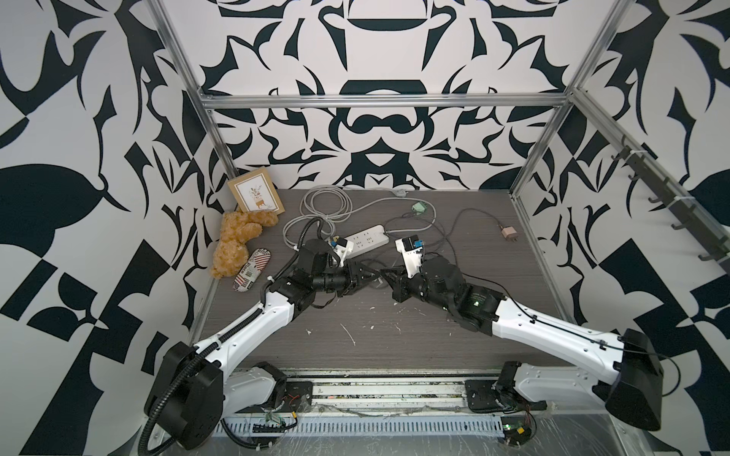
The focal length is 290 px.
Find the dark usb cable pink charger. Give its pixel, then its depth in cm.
(449, 228), 111.4 cm
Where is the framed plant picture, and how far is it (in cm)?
(255, 191), 107.3 cm
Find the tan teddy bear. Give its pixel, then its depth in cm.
(238, 227), 99.1 cm
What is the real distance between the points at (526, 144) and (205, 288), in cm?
127.8
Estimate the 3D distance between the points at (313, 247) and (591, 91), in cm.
94.7
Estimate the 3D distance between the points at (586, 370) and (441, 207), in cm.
77.8
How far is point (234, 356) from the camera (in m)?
0.450
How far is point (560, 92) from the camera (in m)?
0.926
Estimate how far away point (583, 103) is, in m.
0.849
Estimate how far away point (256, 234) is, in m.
0.984
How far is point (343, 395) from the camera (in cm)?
76.8
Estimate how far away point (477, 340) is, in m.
0.852
